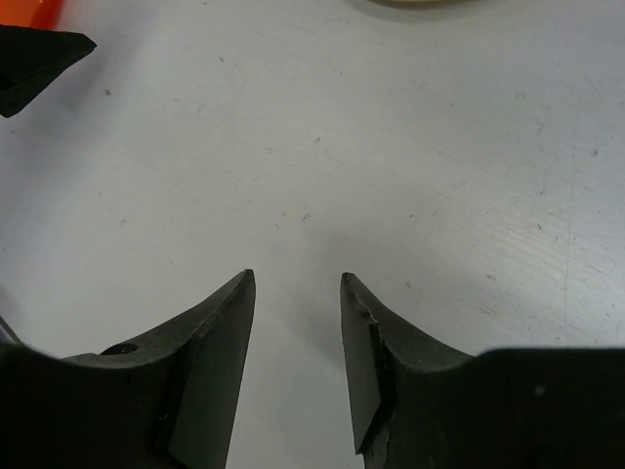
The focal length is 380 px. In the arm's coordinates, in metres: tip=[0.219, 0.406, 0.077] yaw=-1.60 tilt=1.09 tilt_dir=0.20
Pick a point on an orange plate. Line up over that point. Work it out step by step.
Orange plate: at (46, 19)
Going straight down, the gripper lands at: (347, 287)
Error right in the image: about -0.261 m
Error up in the image: about 0.229 m
Image right, in the arm's axes = (cos(yaw), sin(yaw)) = (cos(-1.60), sin(-1.60)) = (-0.029, -1.000)
Image up, in the arm's axes = (-sin(yaw), cos(yaw)) = (1.000, -0.029)
Move = error right * image right + error up * image up = -0.261 * (-0.029, -1.000) + 0.229 * (1.000, -0.029) = (0.237, 0.254) m
New position = tip + move = (0.219, 0.406) + (0.237, 0.254) = (0.456, 0.660) m
Length of the move = sqrt(0.237^2 + 0.254^2) = 0.347 m
Lined up before the move (within 0.02 m)? 0.347 >= 0.02, so no
